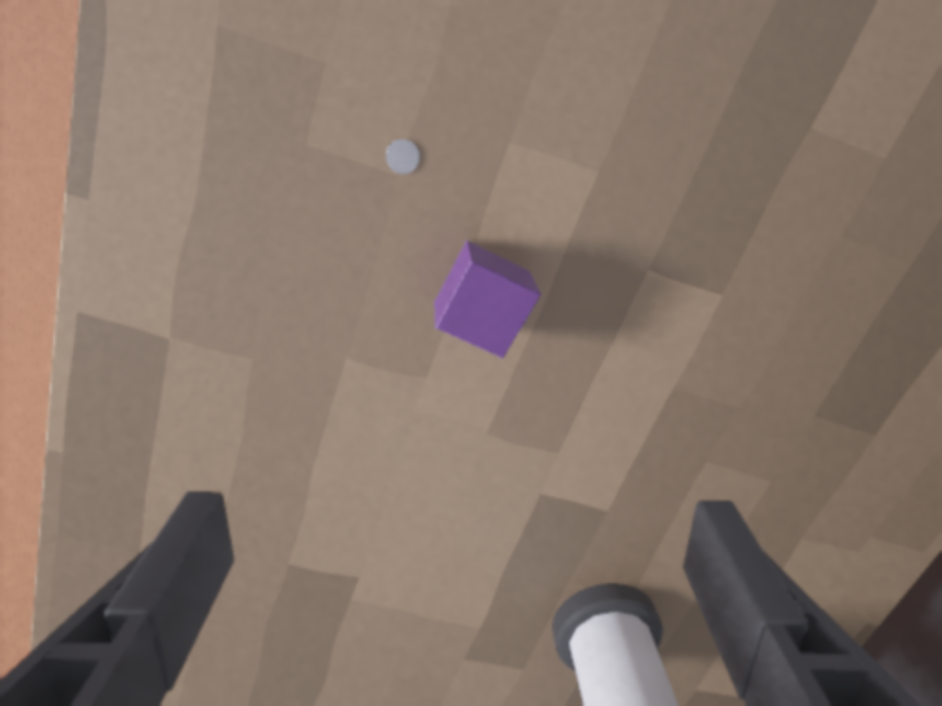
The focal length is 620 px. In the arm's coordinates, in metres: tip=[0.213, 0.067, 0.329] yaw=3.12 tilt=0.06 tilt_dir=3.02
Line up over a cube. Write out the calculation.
Cube: at (484, 300)
Where the gripper would land: (441, 237)
Gap right in the image ≈ 0.025 m
Gap up in the image ≈ -0.024 m
Image right, in the arm's axes = (cos(yaw), sin(yaw)) = (cos(3.12), sin(3.12)) = (-1.000, 0.022)
Image up, in the arm's axes = (-sin(yaw), cos(yaw)) = (-0.022, -1.000)
Move = gap right × image right + gap up × image up = 0.025 × (-1.000, 0.022) + (-0.024) × (-0.022, -1.000) = (-0.024, 0.025) m
Goal = tip + move = (0.213, 0.067) + (-0.024, 0.025) = (0.189, 0.092) m
Distance to move = √((-0.024)² + 0.025²) = 0.035 m
Lined up before moving (within 0.02 m)? 0.035 ≥ 0.02, so no
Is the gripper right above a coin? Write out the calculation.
Coin: at (402, 157)
Where the gripper would land: (441, 237)
Gap right in the image ≈ -0.023 m
Gap up in the image ≈ 0.048 m
Image right, in the arm's axes = (cos(yaw), sin(yaw)) = (cos(3.12), sin(3.12)) = (-1.000, 0.022)
Image up, in the arm's axes = (-sin(yaw), cos(yaw)) = (-0.022, -1.000)
Move = gap right × image right + gap up × image up = -0.023 × (-1.000, 0.022) + 0.048 × (-0.022, -1.000) = (0.022, -0.049) m
Goal = tip + move = (0.213, 0.067) + (0.022, -0.049) = (0.235, 0.018) m
Distance to move = √(0.022² + (-0.049)²) = 0.054 m
Lined up (within 0.02 m)? 0.054 ≥ 0.02, so no
